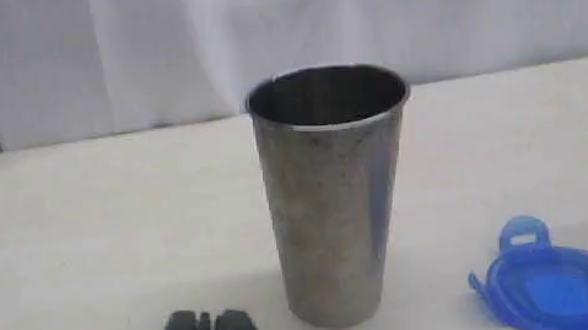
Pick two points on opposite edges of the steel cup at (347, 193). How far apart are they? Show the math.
Actual size ≈ 15.1 cm
Opposite edges: (321, 68), (373, 312)
Size in the image = sqrt((373 - 321)^2 + (312 - 68)^2) = 249 px
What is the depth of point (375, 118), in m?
0.299
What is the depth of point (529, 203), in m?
0.440
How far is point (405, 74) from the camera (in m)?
0.677
